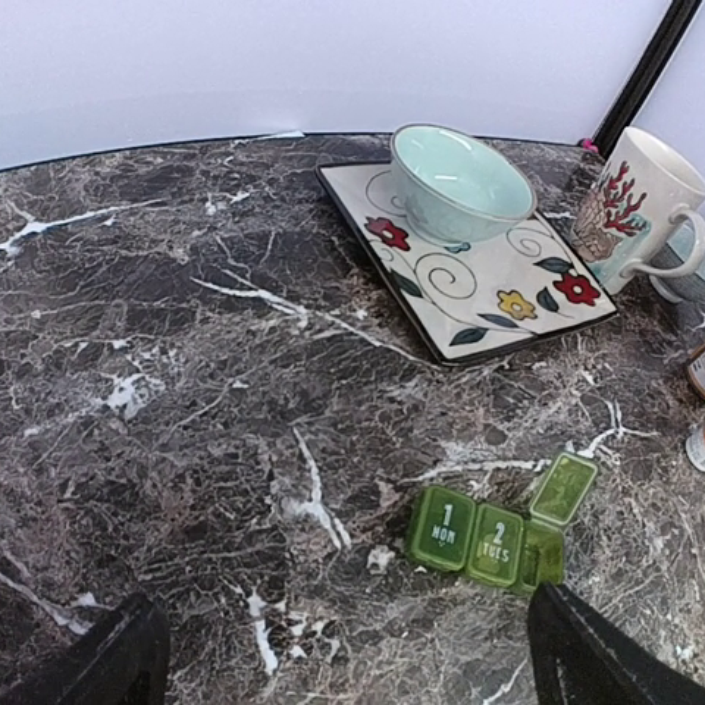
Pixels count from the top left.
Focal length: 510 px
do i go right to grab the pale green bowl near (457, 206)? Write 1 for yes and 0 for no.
1
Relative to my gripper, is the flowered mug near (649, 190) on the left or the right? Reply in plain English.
The lateral correction needed for the flowered mug near (649, 190) is to the right.
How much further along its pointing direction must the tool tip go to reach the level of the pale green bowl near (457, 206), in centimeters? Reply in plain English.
For the fingertips to be even with the pale green bowl near (457, 206), the arm must advance 26.4 cm.
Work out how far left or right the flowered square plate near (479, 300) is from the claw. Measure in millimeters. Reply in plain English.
Measured sideways from the fingers, the position of the flowered square plate near (479, 300) is 99 mm right.
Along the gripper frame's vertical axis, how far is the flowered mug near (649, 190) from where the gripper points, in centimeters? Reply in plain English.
For the arm to point straight at the flowered mug near (649, 190), its up/down shift in the gripper frame is 7.1 cm up.
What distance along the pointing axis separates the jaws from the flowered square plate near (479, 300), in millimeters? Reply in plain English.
The forward distance from the fingertips along the gripper's axis to the flowered square plate near (479, 300) is 282 mm.
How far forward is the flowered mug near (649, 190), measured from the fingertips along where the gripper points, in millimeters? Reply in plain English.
The approach depth from the fingertips to the flowered mug near (649, 190) is about 298 mm.
